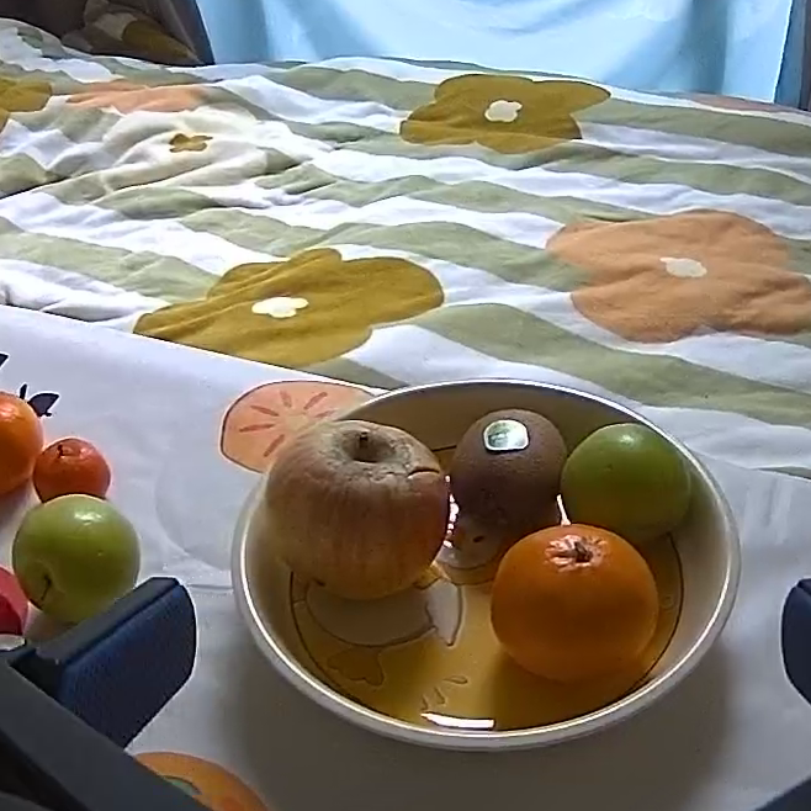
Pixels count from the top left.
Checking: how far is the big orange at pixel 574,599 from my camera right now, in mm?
It's about 311mm away.
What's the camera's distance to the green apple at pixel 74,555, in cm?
Depth: 33.9cm.
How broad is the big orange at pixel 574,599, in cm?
Best guess: 6.0cm.
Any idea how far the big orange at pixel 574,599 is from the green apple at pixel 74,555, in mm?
Approximately 198mm.
